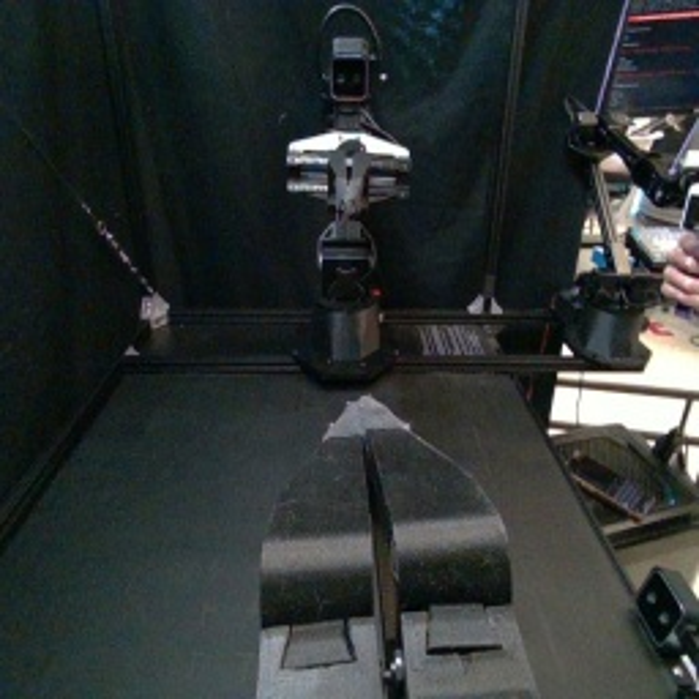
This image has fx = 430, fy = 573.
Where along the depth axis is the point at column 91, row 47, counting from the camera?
71.0 cm.
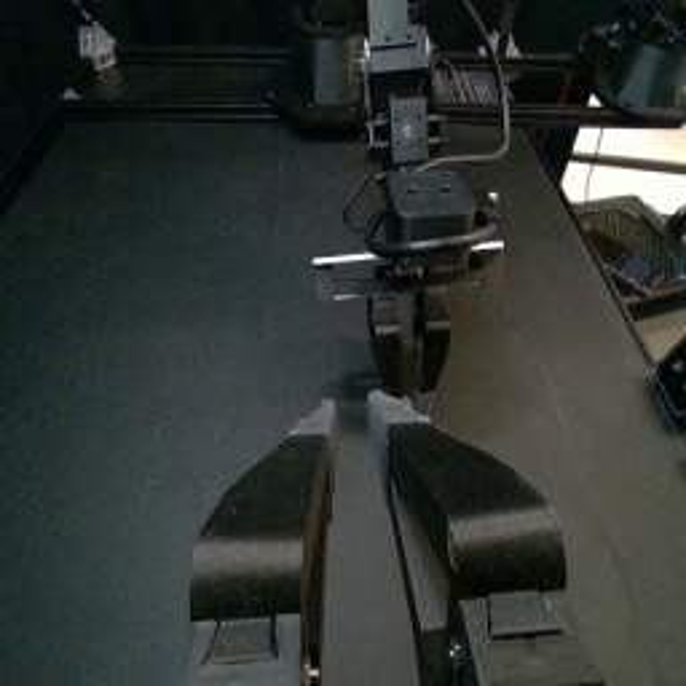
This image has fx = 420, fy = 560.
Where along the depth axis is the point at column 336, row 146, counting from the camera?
61.6 cm.
